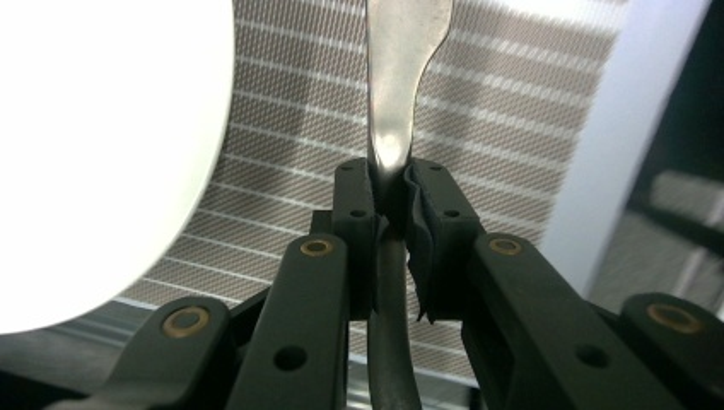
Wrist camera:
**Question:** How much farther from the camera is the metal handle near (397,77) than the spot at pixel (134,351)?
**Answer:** About 4.1 centimetres further away.

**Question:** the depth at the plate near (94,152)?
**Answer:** It's about 14.4 centimetres away.

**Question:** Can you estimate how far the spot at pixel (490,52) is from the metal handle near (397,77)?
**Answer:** About 6.8 centimetres.

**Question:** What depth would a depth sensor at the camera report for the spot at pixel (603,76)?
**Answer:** It's roughly 14.2 centimetres from the lens.

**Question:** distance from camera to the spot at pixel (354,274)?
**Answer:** That's 8.1 centimetres.

